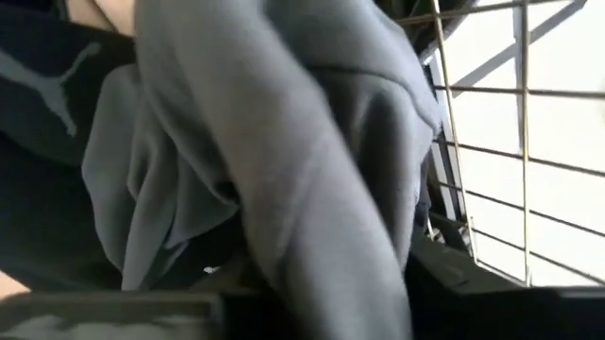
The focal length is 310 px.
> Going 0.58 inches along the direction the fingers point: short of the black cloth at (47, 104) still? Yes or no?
yes
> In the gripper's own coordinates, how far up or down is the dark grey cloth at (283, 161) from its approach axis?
Offset is 1.3 inches up.
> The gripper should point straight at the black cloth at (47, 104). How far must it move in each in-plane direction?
Translate 4.7 inches left and 1.5 inches up.
